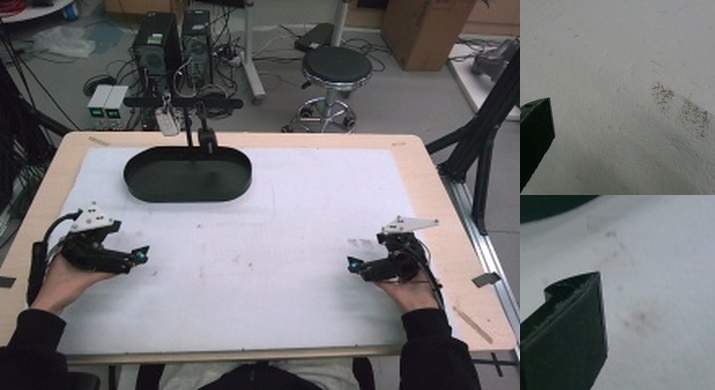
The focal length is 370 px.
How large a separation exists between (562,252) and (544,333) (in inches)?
5.20

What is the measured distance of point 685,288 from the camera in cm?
17.6

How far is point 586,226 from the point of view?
21.2 cm

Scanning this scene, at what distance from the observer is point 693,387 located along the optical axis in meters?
0.151

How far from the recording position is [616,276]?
19.0 centimetres

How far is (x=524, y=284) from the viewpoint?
0.658ft

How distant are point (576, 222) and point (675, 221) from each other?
0.056m

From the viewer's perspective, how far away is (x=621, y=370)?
164 millimetres

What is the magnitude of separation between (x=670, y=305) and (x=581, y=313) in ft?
0.285

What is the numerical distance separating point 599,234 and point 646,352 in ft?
0.247

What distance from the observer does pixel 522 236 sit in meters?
0.219

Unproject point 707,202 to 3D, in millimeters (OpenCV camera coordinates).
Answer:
(50, -51, 201)

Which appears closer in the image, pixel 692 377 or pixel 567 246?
pixel 692 377

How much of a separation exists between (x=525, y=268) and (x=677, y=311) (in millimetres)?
84

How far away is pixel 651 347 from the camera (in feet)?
0.542

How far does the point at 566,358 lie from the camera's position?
0.086 metres

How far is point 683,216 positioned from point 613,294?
60mm

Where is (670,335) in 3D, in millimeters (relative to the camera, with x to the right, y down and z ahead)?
(24, 19, 166)

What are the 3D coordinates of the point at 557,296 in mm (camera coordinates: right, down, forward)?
(-13, 1, 93)
